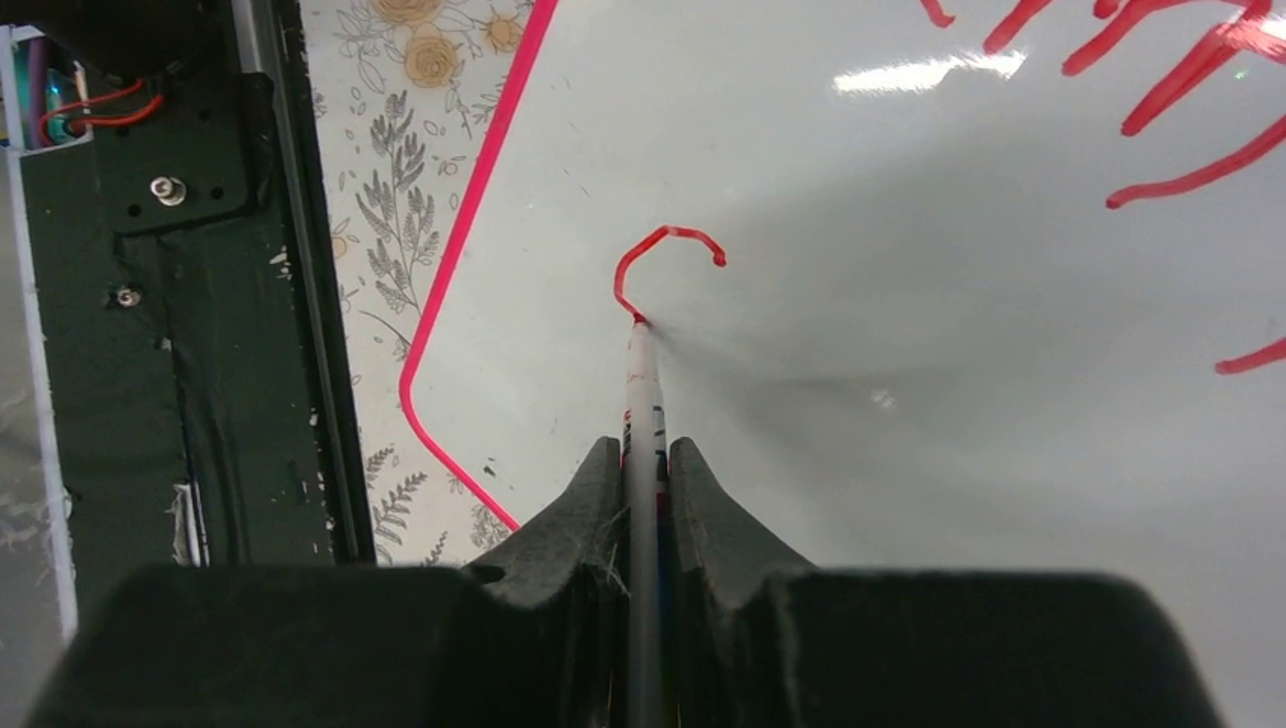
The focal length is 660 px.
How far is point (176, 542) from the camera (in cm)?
30.0
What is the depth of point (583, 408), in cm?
22.9
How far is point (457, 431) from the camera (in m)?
0.268
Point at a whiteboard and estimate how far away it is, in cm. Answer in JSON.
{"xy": [953, 402], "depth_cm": 16.1}
